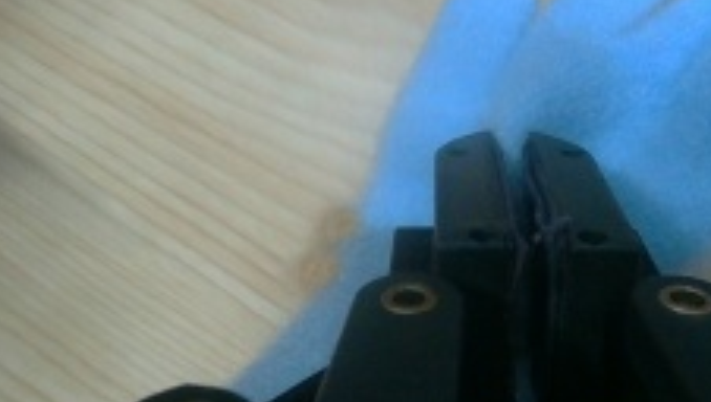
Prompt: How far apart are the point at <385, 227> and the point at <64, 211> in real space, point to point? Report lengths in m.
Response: About 0.085 m apart.

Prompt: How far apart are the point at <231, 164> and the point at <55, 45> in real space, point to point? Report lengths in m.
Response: About 0.074 m apart.

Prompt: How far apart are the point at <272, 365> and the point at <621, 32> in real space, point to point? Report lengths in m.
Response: About 0.098 m apart.

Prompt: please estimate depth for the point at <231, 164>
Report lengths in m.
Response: Close to 0.170 m.

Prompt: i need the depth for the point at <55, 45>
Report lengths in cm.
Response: 20.4 cm.

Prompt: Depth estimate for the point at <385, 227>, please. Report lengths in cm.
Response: 14.3 cm from the camera.

